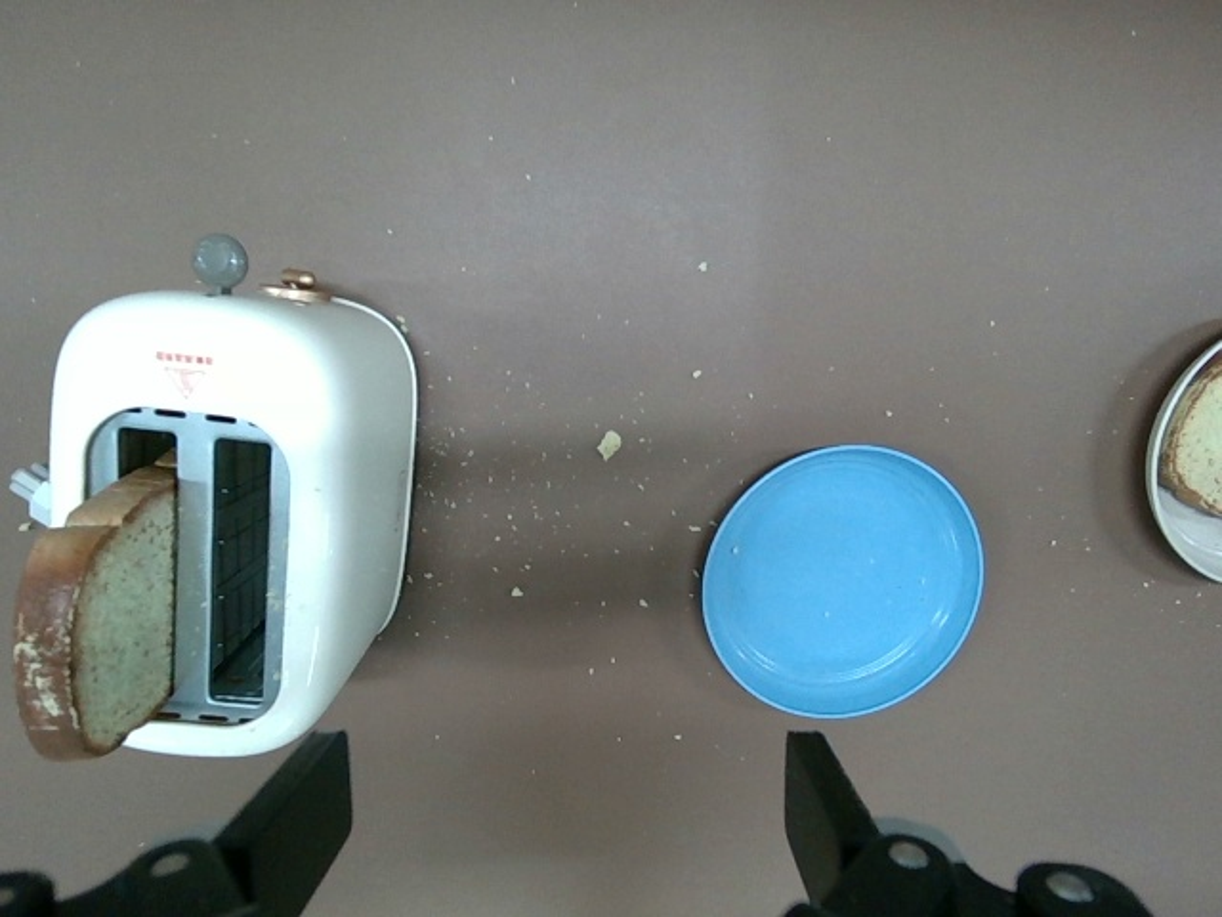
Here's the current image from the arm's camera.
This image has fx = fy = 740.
- Mirror this picture across its horizontal midline: is the blue plate at (846, 564) now right or left of centre?
= right
- Moving the bread slice at (96, 597) which way, left or right, would make it more off-centre in the picture?
= left
